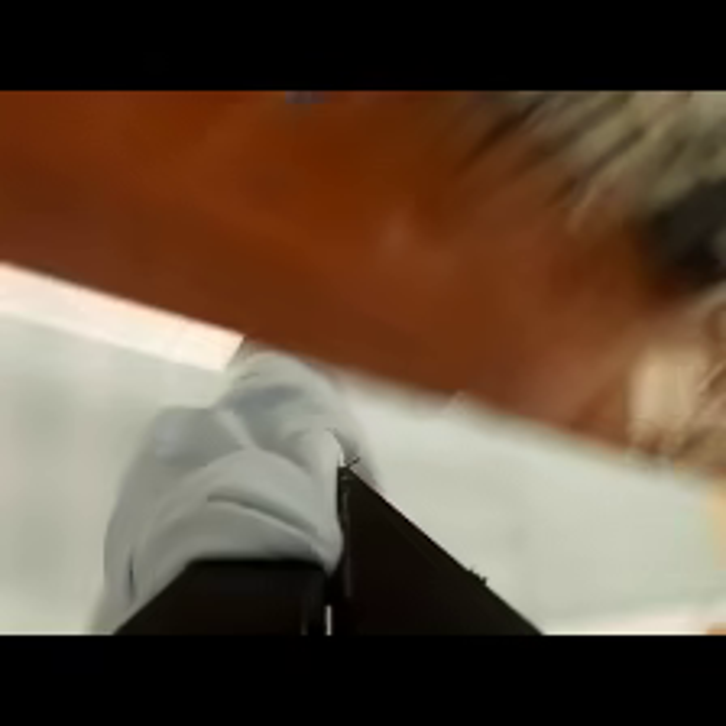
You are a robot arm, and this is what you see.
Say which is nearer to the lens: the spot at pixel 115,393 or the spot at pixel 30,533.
That would be the spot at pixel 30,533.

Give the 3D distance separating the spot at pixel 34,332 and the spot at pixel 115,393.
Close to 7.6 cm.

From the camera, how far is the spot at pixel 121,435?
Approximately 60.1 cm.

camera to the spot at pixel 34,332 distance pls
Maybe 57.4 cm.

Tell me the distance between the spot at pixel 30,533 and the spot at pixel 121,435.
That's roughly 10.6 cm.

